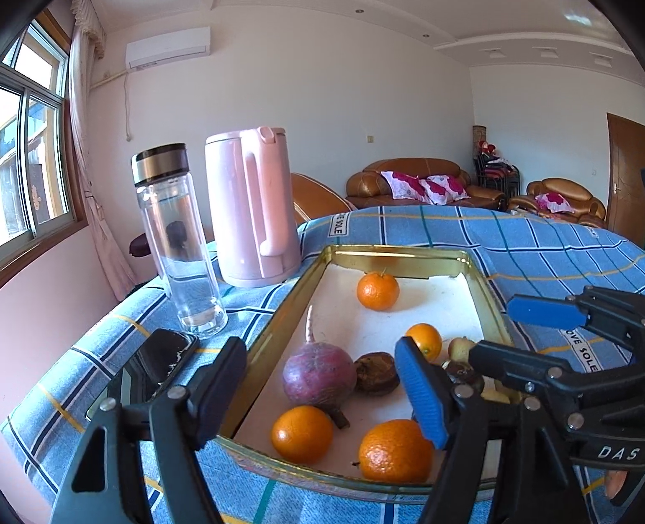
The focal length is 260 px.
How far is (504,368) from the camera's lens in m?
0.088

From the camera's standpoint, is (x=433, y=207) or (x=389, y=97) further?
(x=389, y=97)

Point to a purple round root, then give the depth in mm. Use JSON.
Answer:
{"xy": [319, 378], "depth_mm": 147}

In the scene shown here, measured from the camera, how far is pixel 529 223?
0.380 meters

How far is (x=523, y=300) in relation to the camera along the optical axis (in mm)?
125

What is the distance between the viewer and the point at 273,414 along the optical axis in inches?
6.46

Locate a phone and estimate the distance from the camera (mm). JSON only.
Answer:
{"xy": [160, 361], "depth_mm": 216}

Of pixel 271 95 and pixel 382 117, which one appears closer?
pixel 271 95

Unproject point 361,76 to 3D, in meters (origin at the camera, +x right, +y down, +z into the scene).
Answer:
(0.454, -2.184, 2.400)

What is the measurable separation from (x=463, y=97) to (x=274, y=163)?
4.719m

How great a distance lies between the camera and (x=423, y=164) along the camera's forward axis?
2877 mm

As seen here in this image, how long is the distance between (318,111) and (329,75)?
0.482 meters

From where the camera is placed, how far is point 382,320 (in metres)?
0.262

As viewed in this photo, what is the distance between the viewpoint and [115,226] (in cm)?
163.9

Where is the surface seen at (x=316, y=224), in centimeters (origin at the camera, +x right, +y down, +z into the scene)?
(-1.1, -7.3, 49.5)

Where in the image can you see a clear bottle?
[178,240]

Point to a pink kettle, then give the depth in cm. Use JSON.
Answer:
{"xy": [254, 212], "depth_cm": 31.2}

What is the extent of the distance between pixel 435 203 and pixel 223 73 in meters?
2.451

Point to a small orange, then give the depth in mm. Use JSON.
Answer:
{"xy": [302, 434], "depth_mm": 121}

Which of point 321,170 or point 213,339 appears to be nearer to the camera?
point 213,339

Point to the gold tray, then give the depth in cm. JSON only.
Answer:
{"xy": [281, 319], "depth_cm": 22.4}

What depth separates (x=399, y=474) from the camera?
0.085m

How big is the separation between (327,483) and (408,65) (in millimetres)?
3977
